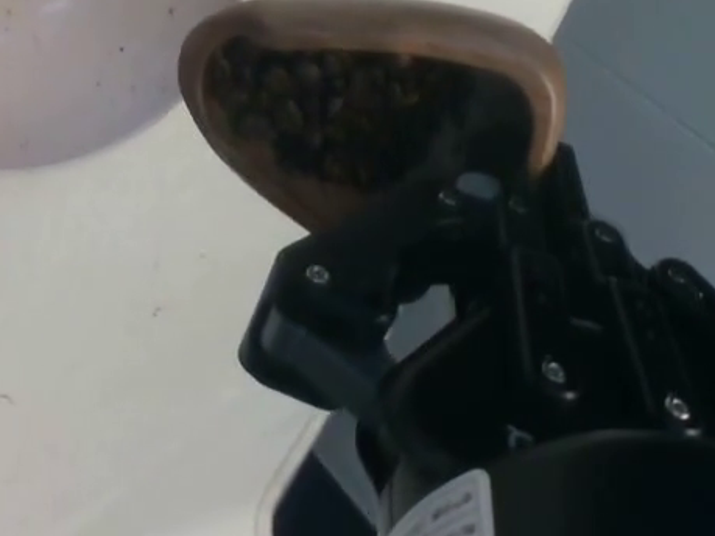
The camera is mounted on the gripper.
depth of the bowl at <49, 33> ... 309 mm
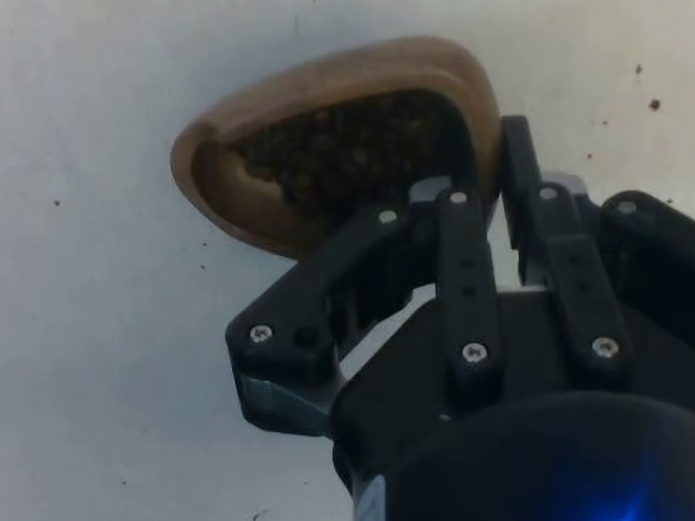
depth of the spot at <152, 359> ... 430 mm
